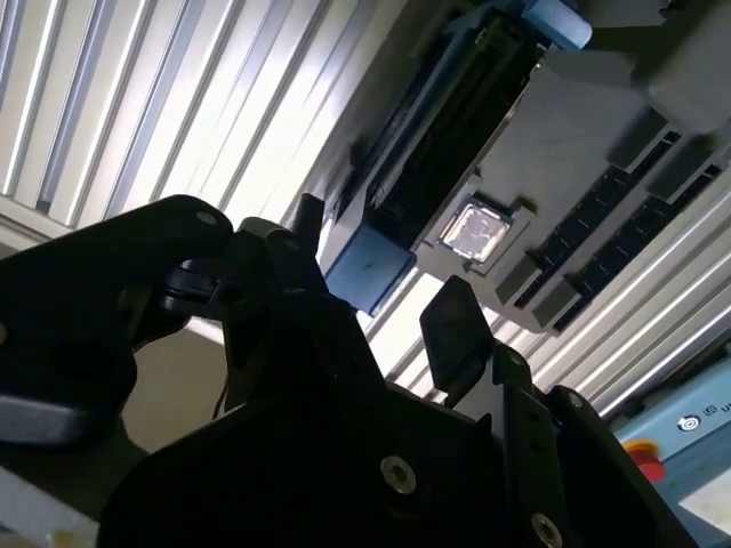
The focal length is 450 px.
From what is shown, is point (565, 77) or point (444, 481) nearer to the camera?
point (444, 481)

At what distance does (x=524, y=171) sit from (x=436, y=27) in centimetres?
9.9

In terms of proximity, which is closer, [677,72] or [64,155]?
[677,72]

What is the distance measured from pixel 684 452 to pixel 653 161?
267 mm

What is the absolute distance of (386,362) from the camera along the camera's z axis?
0.36 metres

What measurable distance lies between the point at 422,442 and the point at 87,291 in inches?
2.34

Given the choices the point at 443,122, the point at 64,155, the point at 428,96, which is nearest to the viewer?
the point at 443,122

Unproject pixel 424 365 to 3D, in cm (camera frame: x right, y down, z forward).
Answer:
(4.8, 7.5, 36.5)

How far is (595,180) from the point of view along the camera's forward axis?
28.4 centimetres

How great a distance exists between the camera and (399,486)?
6.3cm

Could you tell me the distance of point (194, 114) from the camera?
0.885 ft

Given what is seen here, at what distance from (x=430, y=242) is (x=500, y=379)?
0.20 metres

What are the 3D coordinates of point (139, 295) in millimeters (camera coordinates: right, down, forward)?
(-41, 4, 81)

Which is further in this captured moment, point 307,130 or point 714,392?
point 714,392

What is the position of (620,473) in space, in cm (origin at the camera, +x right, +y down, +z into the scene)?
(5.2, 4.1, 9.1)

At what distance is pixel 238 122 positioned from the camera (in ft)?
0.89

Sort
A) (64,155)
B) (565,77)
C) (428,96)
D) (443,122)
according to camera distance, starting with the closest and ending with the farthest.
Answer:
(443,122) < (428,96) < (565,77) < (64,155)

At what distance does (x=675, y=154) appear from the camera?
27.1cm

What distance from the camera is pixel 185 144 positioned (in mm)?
278

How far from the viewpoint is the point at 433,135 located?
130 millimetres

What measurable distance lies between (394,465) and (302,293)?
0.134ft

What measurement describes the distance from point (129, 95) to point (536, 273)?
272 millimetres

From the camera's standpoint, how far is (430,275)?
1.035 ft
